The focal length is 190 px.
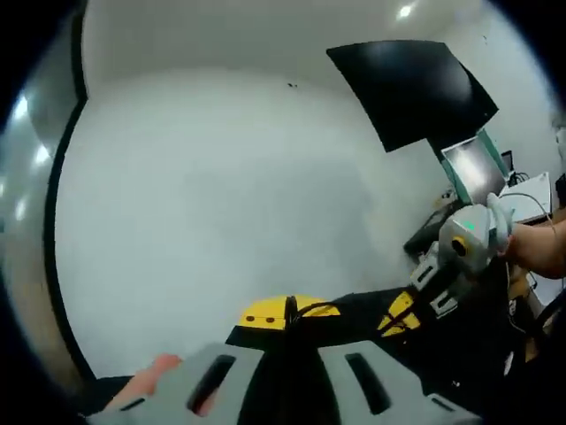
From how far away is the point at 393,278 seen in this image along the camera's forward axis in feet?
3.274

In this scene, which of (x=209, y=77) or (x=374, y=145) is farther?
(x=374, y=145)

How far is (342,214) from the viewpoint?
995 mm

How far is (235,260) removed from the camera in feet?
2.195

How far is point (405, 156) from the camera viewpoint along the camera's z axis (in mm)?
1830

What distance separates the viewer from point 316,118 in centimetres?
128.5

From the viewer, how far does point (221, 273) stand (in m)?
0.628

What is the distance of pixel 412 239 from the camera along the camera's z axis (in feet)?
3.799

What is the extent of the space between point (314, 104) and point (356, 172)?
68.5cm

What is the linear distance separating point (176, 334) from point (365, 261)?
963mm

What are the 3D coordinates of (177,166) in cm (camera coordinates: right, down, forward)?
(-47.7, -20.5, 69.8)

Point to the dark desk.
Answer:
(354,305)

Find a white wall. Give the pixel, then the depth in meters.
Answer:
[221,195], 0.743 meters

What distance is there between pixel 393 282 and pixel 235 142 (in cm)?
124.0

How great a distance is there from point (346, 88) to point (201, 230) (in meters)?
2.313

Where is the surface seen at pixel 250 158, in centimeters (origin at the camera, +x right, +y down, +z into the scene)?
(-17.7, -27.0, 88.1)

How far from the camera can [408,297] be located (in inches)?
6.88

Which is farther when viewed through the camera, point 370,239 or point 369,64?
point 370,239

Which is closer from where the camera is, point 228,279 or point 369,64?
point 369,64
